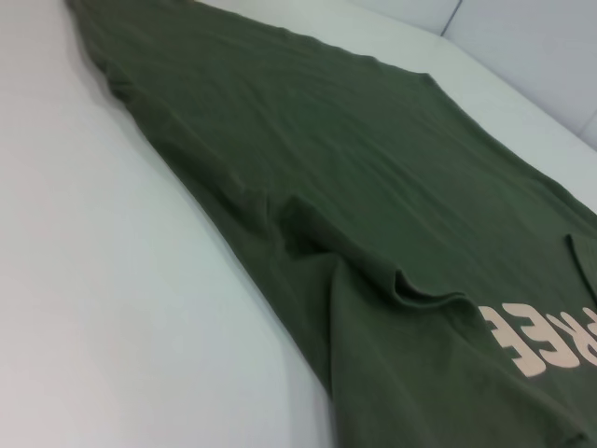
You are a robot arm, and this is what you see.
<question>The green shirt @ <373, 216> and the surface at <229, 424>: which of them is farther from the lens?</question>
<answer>the green shirt @ <373, 216></answer>
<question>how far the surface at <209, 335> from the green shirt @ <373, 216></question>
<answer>0.190 metres</answer>
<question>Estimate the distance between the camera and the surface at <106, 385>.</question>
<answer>0.209 metres</answer>
